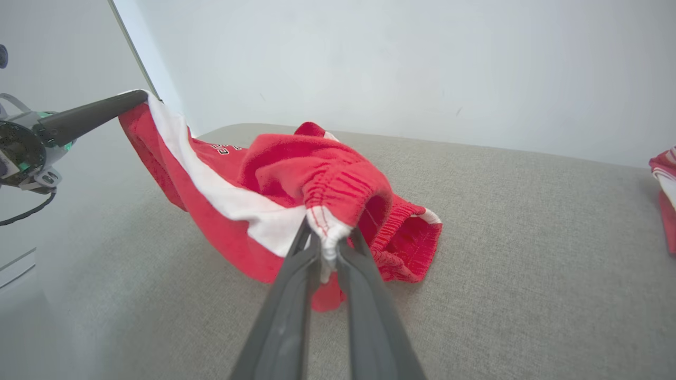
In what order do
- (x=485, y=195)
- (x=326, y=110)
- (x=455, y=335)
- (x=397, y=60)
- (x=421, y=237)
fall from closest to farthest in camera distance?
(x=455, y=335)
(x=421, y=237)
(x=485, y=195)
(x=397, y=60)
(x=326, y=110)

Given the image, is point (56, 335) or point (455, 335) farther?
point (56, 335)

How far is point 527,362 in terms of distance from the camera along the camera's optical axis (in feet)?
0.521

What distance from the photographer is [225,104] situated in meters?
0.941

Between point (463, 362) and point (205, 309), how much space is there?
0.713ft

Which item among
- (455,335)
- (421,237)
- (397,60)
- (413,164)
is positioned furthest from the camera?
(397,60)

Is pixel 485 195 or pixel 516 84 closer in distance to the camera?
pixel 485 195

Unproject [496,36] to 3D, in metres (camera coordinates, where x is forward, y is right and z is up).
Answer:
(0.440, 0.278, 0.310)

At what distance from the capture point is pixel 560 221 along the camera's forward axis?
0.240 metres

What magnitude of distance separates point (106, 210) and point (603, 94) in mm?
847

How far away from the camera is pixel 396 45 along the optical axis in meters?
0.536

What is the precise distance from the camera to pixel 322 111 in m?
0.726

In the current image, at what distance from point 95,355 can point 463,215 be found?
0.377 metres

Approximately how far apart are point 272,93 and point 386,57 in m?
0.382

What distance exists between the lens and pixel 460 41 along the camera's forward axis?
1.550ft

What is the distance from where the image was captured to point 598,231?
0.739ft

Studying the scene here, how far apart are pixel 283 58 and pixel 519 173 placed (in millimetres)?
655

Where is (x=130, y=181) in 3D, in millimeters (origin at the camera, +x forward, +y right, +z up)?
(495, -405, 59)

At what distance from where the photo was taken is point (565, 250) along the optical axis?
0.704 ft

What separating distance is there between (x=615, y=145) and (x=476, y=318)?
0.489 m

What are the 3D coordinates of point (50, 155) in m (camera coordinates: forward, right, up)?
(0.197, -0.232, 0.046)

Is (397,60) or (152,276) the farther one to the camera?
(397,60)

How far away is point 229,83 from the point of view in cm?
87.1
